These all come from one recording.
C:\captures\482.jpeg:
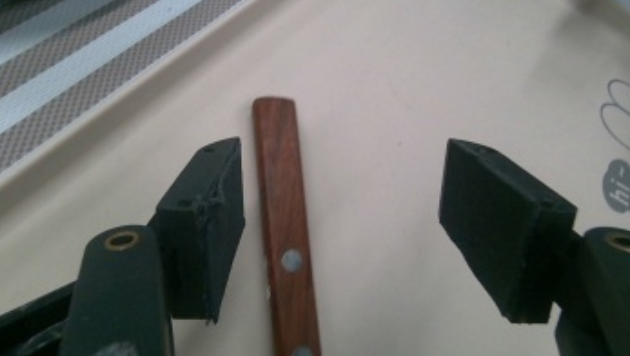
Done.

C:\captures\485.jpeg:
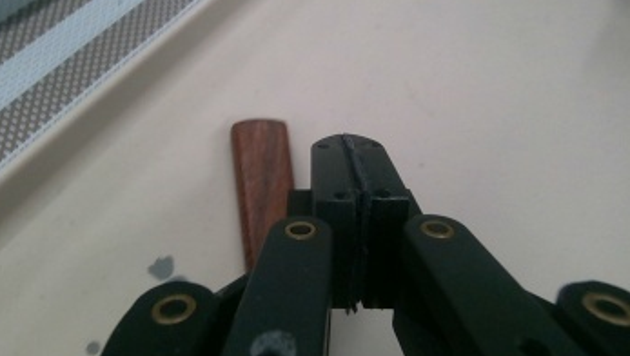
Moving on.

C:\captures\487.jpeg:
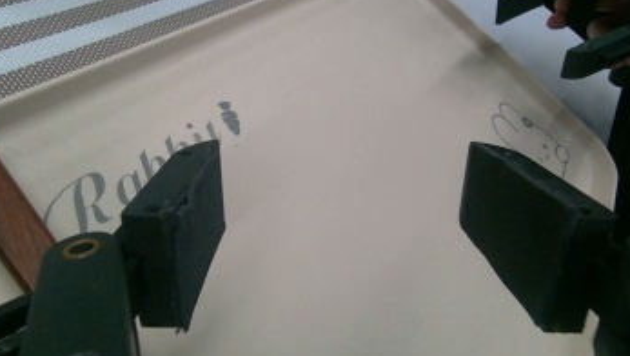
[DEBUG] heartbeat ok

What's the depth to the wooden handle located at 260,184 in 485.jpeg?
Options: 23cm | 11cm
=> 11cm
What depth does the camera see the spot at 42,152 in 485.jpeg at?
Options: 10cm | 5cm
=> 10cm
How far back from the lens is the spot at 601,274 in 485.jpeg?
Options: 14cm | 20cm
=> 14cm
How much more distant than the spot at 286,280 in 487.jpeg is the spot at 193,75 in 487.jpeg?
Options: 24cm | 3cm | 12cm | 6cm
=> 3cm
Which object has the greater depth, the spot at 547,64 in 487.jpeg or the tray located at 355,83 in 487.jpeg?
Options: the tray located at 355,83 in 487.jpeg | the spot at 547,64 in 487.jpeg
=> the spot at 547,64 in 487.jpeg
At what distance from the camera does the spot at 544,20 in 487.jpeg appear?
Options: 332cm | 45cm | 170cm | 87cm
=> 45cm
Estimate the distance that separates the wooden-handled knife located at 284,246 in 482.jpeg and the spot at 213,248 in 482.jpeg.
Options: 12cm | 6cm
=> 6cm
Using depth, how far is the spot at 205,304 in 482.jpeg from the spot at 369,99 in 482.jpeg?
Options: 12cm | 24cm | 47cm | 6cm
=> 12cm
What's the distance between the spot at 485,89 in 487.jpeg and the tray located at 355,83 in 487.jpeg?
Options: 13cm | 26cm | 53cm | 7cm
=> 13cm
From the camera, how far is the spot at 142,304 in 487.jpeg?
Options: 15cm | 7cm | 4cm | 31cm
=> 7cm
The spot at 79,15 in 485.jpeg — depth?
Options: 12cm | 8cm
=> 12cm
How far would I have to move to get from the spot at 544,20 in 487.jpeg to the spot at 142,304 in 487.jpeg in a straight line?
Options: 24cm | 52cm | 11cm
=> 52cm
